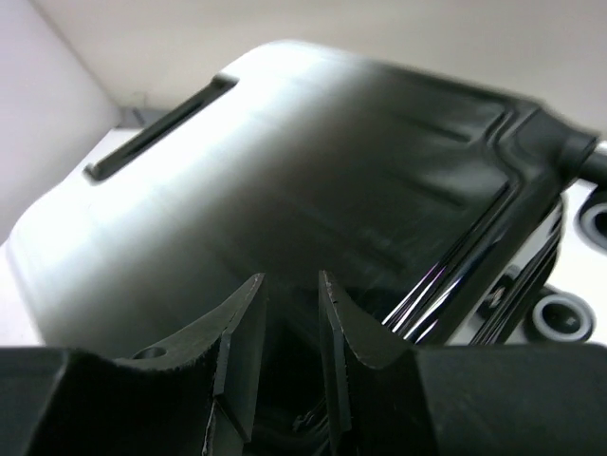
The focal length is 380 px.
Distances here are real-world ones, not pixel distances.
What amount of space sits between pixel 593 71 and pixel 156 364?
2.094ft

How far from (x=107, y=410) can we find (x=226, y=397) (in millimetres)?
41

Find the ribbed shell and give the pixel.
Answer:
(285, 161)

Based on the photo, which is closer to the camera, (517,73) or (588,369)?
(588,369)

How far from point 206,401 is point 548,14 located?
59.8cm

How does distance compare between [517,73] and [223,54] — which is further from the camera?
[223,54]

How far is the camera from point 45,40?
77.5 centimetres

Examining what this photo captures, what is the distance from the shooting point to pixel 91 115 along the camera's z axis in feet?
2.919

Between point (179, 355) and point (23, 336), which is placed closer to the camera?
point (179, 355)

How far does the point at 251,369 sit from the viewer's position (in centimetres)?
11.1

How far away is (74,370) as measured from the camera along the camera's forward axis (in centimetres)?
3.4

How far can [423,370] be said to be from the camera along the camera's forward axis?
3.2cm

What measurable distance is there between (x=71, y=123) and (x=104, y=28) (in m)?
0.223

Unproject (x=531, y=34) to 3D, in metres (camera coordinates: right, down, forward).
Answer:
(0.299, -0.259, 0.490)

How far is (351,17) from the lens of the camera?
56.8 centimetres

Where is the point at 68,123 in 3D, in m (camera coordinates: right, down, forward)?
(-0.540, -0.243, 0.846)

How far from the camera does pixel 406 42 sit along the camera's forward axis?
1.843ft

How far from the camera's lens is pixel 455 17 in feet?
1.675
